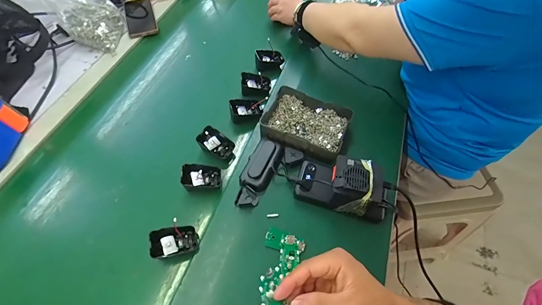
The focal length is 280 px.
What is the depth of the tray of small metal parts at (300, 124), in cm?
56.3
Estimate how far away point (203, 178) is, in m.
0.48
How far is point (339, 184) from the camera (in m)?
0.43
